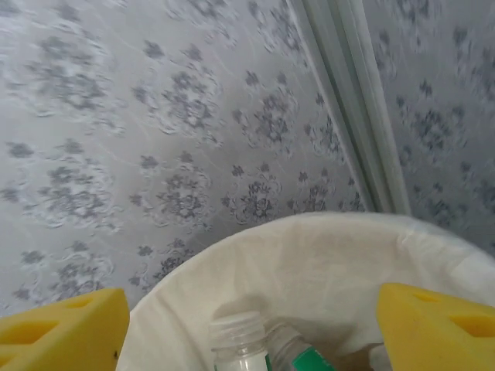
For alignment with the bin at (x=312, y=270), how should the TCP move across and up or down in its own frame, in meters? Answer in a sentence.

You'd move 0.044 meters right and 0.074 meters down.

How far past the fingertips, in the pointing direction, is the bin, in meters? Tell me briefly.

0.099 meters from the fingertips.

